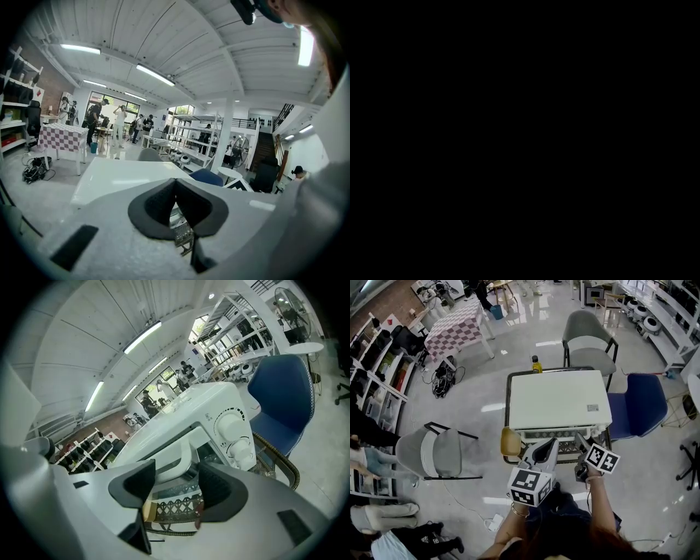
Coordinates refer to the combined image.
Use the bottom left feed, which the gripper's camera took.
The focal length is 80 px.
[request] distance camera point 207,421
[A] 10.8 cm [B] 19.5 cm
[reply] A
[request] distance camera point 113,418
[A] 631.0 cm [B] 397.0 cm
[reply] B
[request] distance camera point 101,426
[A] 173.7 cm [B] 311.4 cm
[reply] B
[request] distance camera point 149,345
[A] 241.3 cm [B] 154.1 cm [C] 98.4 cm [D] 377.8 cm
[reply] A
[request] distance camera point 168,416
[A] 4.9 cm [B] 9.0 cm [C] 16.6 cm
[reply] C
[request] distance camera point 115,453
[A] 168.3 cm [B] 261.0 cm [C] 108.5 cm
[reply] B
